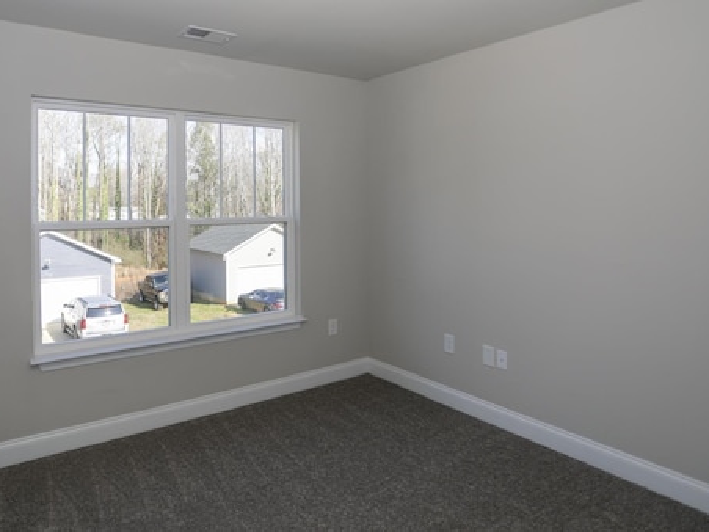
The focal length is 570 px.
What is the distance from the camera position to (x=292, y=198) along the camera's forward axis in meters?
3.97

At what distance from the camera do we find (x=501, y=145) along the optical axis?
11.1 feet

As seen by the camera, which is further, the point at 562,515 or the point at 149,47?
the point at 149,47

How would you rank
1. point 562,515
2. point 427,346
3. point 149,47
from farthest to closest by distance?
point 427,346 → point 149,47 → point 562,515

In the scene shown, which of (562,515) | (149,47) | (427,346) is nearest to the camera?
(562,515)

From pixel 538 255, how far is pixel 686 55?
3.76 ft

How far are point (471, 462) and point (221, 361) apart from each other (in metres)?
1.64

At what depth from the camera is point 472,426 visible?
3.47m

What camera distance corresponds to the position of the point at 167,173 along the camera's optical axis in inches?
132

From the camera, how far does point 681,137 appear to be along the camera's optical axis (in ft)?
8.64

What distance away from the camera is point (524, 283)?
3315mm

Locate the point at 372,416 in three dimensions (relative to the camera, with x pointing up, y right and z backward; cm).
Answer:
(-95, 11, -358)

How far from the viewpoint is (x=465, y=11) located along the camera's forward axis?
2773 mm

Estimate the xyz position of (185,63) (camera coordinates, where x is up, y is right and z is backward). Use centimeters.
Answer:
(121, -101, -330)

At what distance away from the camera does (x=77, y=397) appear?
3.02m

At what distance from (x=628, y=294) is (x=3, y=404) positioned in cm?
318

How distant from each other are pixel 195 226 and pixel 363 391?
1637mm

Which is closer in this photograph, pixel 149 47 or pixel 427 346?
pixel 149 47

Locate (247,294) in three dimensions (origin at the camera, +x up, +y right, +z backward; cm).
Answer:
(-19, -74, -384)

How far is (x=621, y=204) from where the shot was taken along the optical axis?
113 inches

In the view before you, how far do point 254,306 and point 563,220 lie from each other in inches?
79.7

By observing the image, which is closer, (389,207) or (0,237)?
(0,237)

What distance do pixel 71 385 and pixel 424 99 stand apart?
2.79m
